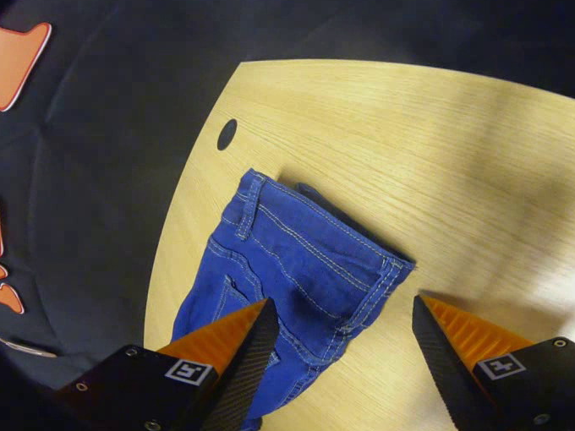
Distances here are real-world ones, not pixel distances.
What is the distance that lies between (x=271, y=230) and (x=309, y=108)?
0.14m

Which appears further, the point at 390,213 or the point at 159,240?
the point at 159,240

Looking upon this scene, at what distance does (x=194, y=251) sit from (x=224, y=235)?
0.571 ft

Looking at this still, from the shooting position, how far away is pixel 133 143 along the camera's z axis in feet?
1.29

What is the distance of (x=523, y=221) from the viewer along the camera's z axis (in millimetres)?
98

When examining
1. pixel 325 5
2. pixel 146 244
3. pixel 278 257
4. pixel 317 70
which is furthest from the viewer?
pixel 146 244

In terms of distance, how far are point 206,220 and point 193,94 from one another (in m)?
0.25

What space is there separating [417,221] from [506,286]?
0.226 feet

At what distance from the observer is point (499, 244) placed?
0.11m

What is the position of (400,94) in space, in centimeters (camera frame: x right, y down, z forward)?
(7.9, -9.9, 16.5)

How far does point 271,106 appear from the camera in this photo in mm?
292

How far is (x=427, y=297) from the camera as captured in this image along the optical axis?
0.12 m

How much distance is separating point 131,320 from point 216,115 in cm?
63.5

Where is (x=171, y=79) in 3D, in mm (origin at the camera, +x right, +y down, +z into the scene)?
(-204, -242, 366)

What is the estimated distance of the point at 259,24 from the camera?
0.37m

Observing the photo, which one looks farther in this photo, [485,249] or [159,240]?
[159,240]

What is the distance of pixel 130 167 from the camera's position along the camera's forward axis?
417mm

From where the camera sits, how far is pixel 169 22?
11.44 inches

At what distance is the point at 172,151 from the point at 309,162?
1.095ft

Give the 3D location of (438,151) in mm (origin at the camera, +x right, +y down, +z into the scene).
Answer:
(90, -43, 140)

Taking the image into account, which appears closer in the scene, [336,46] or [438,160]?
[438,160]

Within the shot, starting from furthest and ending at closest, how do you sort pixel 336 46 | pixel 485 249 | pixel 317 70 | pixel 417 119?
pixel 336 46 > pixel 317 70 > pixel 417 119 > pixel 485 249

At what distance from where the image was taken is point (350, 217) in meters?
0.18
